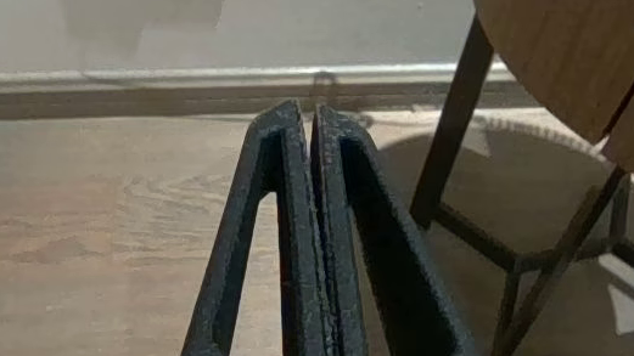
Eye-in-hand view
straight-line distance point (61, 269) to the wood floor @ (71, 255) - 2.1cm
camera-to-wood floor @ (71, 255) distance - 95.2cm
3D distance between point (220, 160) and point (615, 9) - 66.9cm
3D dist point (173, 221) to point (185, 184) - 6.2cm
distance point (180, 260) to point (509, 5) - 55.4cm
